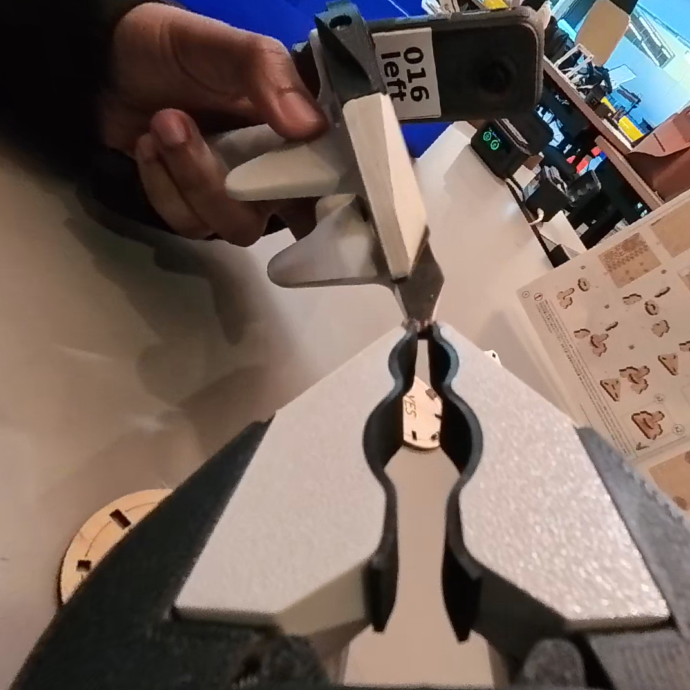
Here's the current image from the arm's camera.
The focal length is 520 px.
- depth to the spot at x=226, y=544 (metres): 0.074
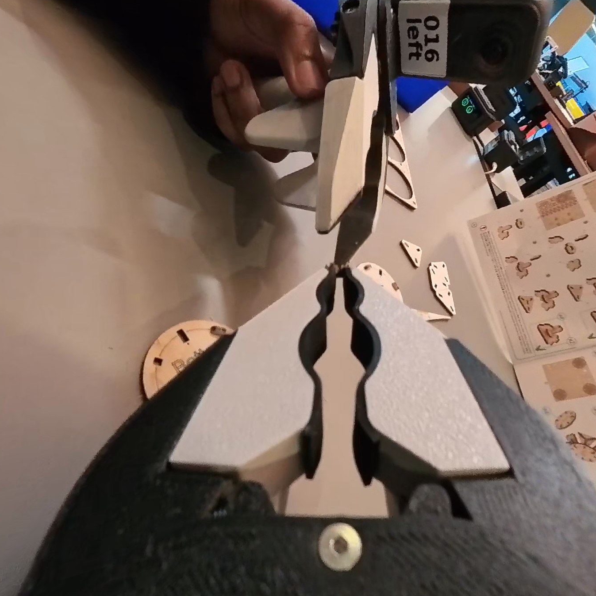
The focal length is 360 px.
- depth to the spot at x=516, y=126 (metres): 2.601
